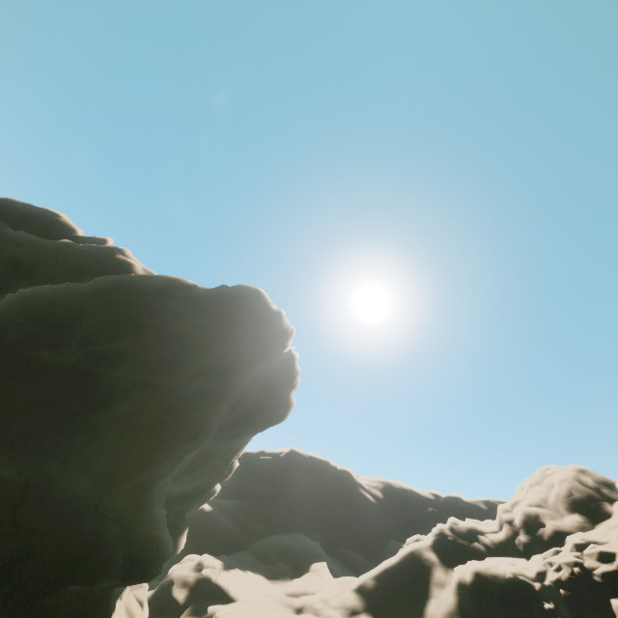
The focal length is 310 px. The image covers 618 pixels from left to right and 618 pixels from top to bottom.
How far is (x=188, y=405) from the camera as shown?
16.4 meters

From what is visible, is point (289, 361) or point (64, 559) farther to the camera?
point (289, 361)

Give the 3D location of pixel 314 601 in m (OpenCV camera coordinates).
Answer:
(0.42, 22.98, 24.31)

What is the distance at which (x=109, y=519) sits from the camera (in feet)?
39.0

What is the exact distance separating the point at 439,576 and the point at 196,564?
68.2 feet

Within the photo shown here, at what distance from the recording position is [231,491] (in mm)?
47969

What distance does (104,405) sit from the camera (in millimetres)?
14656

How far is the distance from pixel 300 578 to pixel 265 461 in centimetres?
2076

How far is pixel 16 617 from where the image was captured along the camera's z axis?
9.09m

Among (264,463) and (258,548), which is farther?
(264,463)

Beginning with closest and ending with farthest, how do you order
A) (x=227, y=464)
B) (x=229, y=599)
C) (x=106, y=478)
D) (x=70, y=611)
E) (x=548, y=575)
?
(x=70, y=611), (x=106, y=478), (x=548, y=575), (x=229, y=599), (x=227, y=464)

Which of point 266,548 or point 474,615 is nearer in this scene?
point 474,615

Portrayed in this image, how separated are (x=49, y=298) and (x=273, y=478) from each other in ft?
138

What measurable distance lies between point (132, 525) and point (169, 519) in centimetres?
1668

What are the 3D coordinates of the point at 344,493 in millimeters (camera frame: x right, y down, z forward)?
(5493, 28819, 48156)

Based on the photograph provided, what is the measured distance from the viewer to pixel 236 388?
844 inches

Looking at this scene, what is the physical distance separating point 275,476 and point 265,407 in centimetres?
2974

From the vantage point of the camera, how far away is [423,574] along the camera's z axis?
26.2 meters

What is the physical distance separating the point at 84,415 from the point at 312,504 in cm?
4331

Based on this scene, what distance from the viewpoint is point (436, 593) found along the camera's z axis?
23.8 metres

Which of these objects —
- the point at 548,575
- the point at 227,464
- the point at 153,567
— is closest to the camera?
the point at 153,567

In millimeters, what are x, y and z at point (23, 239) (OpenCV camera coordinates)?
(-22148, -5359, 23984)

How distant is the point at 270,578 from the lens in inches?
1082
